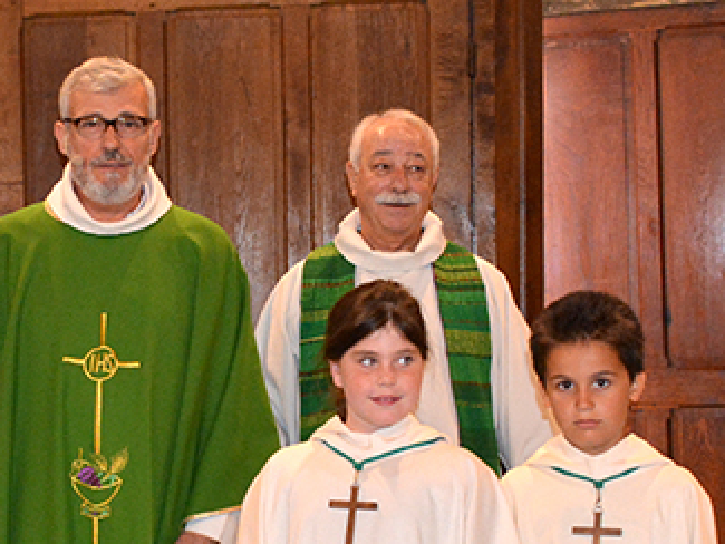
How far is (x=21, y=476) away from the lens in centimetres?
319

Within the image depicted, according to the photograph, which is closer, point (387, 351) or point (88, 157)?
point (387, 351)

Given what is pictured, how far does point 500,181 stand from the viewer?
458 cm

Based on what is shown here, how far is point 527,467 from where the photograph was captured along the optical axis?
2916 mm

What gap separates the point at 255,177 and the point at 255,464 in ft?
5.07

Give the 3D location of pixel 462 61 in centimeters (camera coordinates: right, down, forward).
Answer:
(34, -73, 457)

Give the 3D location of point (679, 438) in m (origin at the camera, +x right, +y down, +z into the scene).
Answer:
(1.32, 0.70, 5.66)

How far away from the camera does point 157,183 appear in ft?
11.3

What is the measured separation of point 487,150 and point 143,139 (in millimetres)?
1612

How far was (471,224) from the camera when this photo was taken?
460 centimetres

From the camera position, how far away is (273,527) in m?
2.74

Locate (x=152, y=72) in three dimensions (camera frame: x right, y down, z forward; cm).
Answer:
(-75, -71, 461)

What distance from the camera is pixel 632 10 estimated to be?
18.7 feet

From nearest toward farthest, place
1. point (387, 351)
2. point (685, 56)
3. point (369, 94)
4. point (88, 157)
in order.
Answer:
1. point (387, 351)
2. point (88, 157)
3. point (369, 94)
4. point (685, 56)

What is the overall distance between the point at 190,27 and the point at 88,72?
1.42m

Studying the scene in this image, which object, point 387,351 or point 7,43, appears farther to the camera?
point 7,43

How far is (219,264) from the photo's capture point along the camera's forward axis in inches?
134

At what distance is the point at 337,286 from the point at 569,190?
2278mm

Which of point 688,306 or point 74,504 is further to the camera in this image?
point 688,306

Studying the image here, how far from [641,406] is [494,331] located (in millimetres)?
2120

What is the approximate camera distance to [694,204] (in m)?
5.68

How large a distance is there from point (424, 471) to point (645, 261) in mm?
3213

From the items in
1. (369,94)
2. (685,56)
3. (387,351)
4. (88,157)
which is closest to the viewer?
(387,351)
